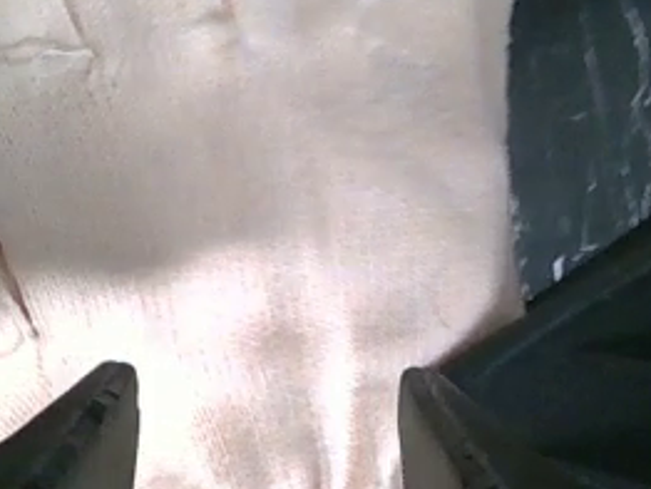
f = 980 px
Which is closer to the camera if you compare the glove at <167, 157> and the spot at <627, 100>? It looks like the glove at <167, 157> is nearer.
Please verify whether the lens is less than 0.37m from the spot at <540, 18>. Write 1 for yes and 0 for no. 1
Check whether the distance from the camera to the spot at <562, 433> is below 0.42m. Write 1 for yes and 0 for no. 1
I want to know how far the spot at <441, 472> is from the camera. Depth: 0.112m.
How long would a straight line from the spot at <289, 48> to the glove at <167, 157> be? Roughly 0.030m in a straight line.
